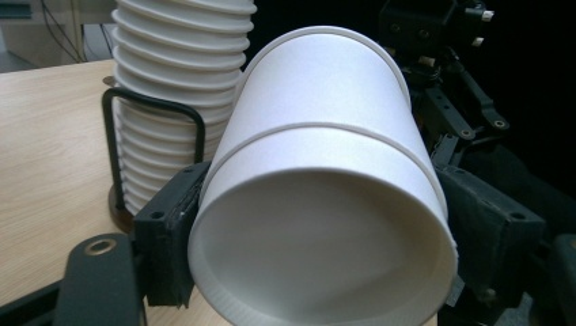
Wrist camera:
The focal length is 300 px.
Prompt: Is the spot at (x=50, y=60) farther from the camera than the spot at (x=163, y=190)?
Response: yes

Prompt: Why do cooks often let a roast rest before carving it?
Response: Resting helps the meat hold on to its juices when it is cut.

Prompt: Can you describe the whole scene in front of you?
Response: A black gripper holds a white cup with its open end towards the camera. Behind it on the left, a stack of white cups stands in a black wire holder on a light wooden table. On the right there is dark mechanical equipment against a black background.

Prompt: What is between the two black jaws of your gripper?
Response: A white cup.

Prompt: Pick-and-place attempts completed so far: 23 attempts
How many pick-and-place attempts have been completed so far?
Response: 23 attempts have been completed so far.

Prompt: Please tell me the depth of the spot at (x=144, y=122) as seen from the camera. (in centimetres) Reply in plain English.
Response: I'd estimate 19.9 centimeters.

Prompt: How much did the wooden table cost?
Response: I can't tell what the table cost from a photo.

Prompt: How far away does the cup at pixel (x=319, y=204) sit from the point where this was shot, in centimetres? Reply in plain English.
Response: It's 6.5 centimeters away.

